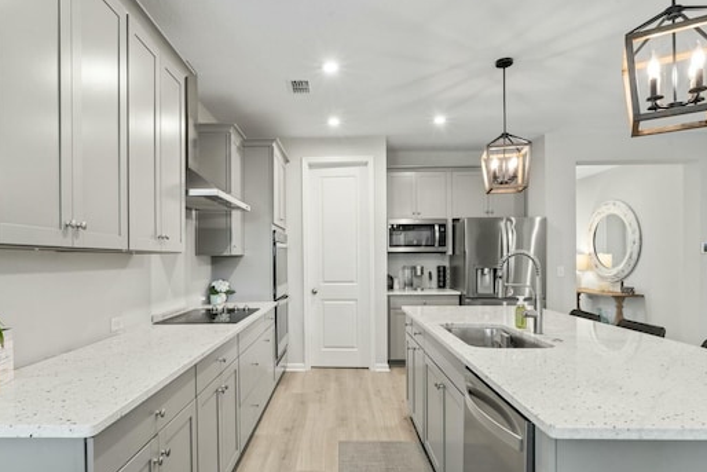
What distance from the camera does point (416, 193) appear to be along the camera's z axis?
5248 millimetres

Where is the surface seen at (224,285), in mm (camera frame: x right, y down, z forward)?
(-1175, 451, 3502)

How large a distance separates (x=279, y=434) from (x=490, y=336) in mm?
1691

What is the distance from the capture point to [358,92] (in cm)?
341

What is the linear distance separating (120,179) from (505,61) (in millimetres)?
2611

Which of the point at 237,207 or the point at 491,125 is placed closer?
the point at 237,207

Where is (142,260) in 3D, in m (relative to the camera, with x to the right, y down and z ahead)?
(-1.37, 0.16, 2.46)

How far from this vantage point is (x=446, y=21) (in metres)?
2.41

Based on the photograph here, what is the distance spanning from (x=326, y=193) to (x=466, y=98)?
1886mm

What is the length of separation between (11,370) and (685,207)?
6.39 meters

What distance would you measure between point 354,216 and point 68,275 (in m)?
3.33

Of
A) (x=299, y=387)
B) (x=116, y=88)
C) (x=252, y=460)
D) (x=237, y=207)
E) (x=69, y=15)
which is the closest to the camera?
(x=69, y=15)

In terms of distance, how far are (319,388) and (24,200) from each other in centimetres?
334

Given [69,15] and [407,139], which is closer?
[69,15]

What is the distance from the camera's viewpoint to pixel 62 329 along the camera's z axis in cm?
169

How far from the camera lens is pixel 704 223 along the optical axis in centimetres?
485

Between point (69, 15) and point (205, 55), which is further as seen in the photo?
point (205, 55)

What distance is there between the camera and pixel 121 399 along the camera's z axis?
1096 mm

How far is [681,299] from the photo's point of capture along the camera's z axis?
5141 mm

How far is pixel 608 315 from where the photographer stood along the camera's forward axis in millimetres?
6467

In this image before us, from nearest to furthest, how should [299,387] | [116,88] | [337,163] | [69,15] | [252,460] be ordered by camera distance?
1. [69,15]
2. [116,88]
3. [252,460]
4. [299,387]
5. [337,163]

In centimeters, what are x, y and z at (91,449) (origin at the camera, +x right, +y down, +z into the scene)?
(-66, 54, 93)

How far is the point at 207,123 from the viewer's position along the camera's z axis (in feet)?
11.9
